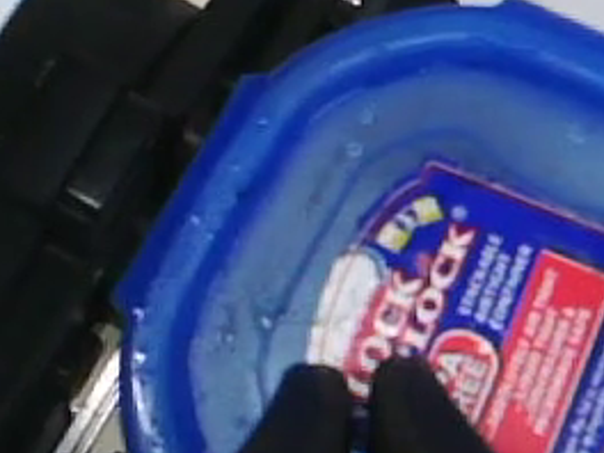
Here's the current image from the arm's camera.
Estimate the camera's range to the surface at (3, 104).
Looks like 16 centimeters.
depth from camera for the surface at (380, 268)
About 15 centimeters.
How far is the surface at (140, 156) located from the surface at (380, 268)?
The distance is about 4 centimeters.
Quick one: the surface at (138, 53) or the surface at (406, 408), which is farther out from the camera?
The more distant is the surface at (138, 53).
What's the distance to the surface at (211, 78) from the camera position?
16 centimeters from the camera.
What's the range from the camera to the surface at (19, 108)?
Around 16 centimeters.
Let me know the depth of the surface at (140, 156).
Looks like 16 centimeters.
